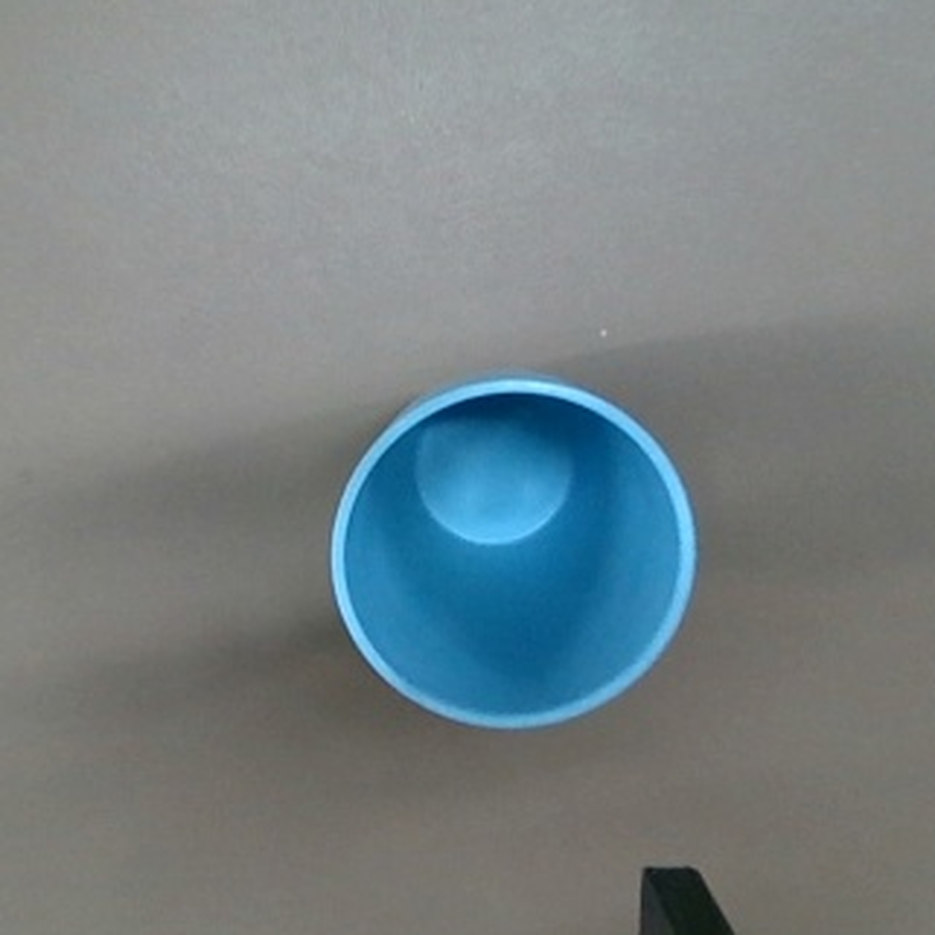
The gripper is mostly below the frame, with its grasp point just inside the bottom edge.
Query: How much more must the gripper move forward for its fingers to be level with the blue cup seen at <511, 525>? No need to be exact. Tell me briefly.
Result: Looks like 0.19m.
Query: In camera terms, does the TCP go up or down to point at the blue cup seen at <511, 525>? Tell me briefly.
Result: Up in the wrist-cam view.
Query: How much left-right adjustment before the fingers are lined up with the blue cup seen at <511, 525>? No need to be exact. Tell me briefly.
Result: Roughly 0.05m to the right.
